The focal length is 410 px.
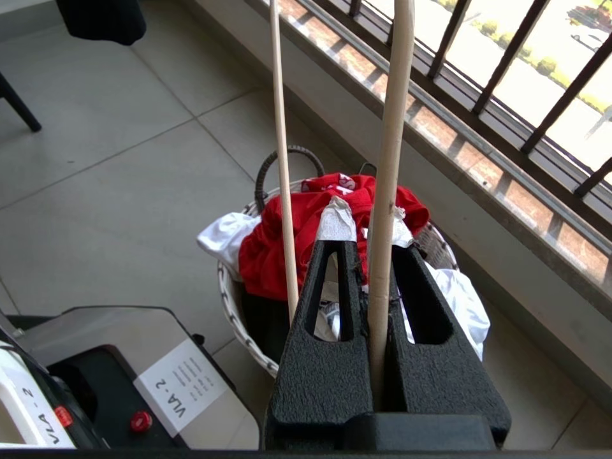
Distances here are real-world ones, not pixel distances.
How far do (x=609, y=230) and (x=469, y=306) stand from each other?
35.7 cm

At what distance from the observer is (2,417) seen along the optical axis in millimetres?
362

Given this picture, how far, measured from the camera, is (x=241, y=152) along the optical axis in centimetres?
114.3

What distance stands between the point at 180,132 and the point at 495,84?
80.7 cm

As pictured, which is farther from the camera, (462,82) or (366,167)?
(366,167)

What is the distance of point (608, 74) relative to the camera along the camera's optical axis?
63.2 cm

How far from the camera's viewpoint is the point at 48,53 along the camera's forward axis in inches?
50.75

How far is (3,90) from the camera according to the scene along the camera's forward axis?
1010 mm

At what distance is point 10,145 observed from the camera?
110.6 cm

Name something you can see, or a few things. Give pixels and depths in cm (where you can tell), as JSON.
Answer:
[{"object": "garment", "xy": [273, 248], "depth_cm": 57.4}, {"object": "hanger", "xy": [388, 160]}]

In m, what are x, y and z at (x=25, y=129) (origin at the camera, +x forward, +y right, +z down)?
(1.134, -0.739, -0.265)

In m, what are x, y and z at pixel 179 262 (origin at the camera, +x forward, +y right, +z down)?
(0.965, -0.285, 0.075)

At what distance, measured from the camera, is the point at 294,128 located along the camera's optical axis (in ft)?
3.961

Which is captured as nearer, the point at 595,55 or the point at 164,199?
the point at 595,55

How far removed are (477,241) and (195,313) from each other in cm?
62.8

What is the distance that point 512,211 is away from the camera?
2.520 ft

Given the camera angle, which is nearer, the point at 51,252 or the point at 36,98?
the point at 51,252

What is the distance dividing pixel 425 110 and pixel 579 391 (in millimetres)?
692
